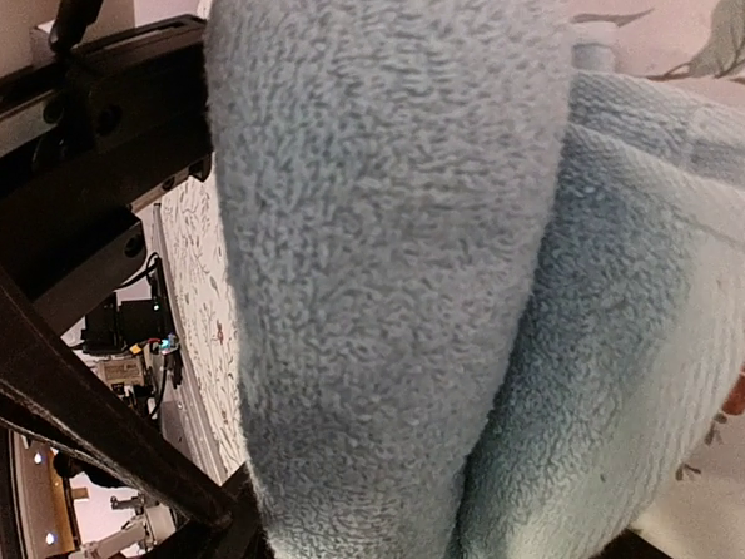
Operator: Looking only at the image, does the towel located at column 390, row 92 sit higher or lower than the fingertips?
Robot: Higher.
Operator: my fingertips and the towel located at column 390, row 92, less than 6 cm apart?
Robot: No.
